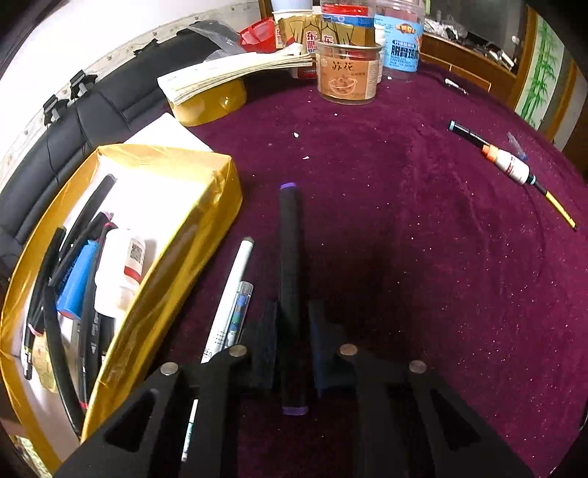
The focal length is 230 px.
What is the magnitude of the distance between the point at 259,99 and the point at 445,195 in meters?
0.255

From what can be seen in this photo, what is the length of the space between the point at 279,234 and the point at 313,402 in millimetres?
100

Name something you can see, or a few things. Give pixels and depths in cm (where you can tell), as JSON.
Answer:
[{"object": "orange-and-white float pen", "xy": [511, 166]}, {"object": "white pen", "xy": [235, 279], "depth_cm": 13.2}, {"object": "yellow roll", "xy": [210, 99], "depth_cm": 21.5}, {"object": "snack jar", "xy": [347, 72], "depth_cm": 19.4}, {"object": "clear pen", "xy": [239, 313]}, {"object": "maroon tablecloth", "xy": [423, 239], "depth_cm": 13.9}]

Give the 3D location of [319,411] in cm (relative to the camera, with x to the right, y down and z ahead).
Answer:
(1.4, 8.7, 9.6)

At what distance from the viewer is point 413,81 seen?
0.933 feet

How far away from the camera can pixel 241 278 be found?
133mm

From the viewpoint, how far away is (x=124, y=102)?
64.9cm

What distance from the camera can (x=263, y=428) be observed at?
9.2 centimetres

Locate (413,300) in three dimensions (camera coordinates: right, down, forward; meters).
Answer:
(0.074, 0.032, 0.121)

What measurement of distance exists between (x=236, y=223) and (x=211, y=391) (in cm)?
11.9

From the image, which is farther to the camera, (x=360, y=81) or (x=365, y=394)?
(x=360, y=81)

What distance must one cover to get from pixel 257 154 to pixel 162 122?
0.184 m

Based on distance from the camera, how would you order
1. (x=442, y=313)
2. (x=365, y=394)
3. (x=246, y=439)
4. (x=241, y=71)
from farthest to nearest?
(x=241, y=71)
(x=442, y=313)
(x=246, y=439)
(x=365, y=394)

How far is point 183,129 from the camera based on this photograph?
0.762ft

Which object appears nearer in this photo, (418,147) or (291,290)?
(291,290)

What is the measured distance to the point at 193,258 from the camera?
0.123 m

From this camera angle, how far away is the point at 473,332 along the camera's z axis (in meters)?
0.104

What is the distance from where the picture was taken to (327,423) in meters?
0.092
